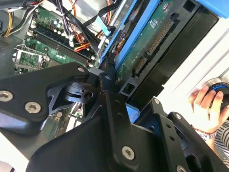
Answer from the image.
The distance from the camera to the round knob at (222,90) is 16.1 in.
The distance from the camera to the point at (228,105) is 16.4 in.
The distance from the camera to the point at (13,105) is 2.4 in.
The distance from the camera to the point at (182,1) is 3.6 in.
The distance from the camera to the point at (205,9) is 3.6 in.
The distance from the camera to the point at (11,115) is 2.3 in.
